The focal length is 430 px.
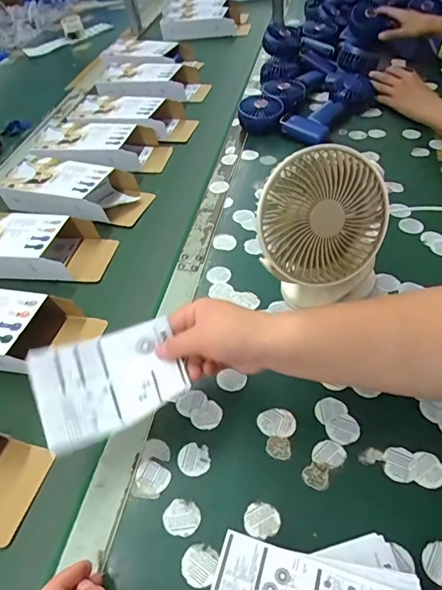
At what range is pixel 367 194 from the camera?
18.47 inches

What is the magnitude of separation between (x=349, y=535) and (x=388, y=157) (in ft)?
1.947

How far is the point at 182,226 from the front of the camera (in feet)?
2.148

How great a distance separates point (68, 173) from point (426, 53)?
0.765 meters

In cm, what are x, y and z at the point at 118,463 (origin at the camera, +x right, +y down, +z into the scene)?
(-10.3, 16.9, 42.8)

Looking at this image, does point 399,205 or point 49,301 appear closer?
point 49,301

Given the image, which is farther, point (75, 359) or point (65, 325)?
point (65, 325)

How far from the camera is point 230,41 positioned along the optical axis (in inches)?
42.64

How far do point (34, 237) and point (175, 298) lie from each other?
0.217 m

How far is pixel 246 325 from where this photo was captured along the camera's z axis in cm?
39.5

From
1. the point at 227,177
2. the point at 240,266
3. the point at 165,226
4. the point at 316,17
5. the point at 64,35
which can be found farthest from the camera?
the point at 64,35

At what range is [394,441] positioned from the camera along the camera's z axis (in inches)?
16.83

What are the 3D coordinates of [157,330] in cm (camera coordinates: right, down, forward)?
(-6.4, 3.6, 43.3)

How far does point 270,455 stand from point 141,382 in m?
0.147

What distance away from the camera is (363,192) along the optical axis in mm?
469

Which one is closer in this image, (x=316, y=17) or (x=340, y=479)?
(x=340, y=479)

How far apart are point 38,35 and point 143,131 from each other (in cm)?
151.8

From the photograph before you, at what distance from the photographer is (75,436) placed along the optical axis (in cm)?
38.3

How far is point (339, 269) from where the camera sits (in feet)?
1.568

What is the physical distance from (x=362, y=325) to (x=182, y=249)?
1.069 ft

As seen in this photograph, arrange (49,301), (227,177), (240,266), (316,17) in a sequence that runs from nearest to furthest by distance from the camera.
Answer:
(49,301) < (240,266) < (227,177) < (316,17)

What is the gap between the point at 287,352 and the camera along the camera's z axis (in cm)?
39.3

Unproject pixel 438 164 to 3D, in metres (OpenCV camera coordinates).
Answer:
(0.368, -0.220, 0.724)
